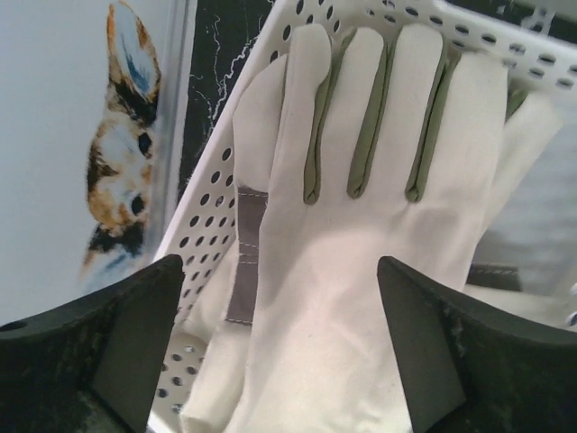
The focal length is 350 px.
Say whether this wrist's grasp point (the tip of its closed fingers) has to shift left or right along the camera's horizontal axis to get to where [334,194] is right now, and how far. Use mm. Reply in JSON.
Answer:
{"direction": "right", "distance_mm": 29}

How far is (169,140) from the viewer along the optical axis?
1.194ft

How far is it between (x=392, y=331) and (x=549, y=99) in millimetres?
139

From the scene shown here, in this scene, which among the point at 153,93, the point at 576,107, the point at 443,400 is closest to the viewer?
the point at 443,400

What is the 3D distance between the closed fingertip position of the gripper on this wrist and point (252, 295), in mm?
57

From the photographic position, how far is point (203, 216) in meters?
0.218

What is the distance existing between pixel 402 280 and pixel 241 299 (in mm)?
105

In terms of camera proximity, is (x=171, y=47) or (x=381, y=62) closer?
(x=381, y=62)

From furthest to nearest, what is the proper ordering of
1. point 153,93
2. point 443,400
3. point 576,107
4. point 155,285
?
point 153,93
point 576,107
point 155,285
point 443,400

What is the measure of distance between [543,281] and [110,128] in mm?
347

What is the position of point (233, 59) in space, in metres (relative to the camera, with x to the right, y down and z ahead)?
(-0.039, -0.129, 0.282)

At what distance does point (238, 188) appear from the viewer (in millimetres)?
198

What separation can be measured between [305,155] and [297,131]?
0.013 meters

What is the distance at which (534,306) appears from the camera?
16.9 cm

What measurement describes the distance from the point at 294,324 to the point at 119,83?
0.263 meters

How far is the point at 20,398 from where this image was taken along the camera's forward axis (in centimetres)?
6.1

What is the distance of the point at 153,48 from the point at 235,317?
28.7cm

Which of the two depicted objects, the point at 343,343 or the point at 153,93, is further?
the point at 153,93

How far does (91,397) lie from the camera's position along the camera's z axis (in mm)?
80

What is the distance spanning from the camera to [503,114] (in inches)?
7.03

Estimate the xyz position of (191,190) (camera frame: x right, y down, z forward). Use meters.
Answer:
(-0.051, -0.016, 0.199)

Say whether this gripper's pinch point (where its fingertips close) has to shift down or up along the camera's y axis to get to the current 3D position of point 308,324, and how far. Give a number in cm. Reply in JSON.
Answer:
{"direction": "down", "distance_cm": 4.1}

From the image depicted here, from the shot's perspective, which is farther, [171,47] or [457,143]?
[171,47]

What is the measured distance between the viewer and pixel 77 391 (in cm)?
7.5

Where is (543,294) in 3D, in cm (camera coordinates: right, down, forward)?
(15.7, 4.5, 20.9)

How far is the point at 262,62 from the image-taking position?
0.186 m

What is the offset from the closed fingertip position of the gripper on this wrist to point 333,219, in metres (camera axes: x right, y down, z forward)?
(0.029, -0.019, 0.047)
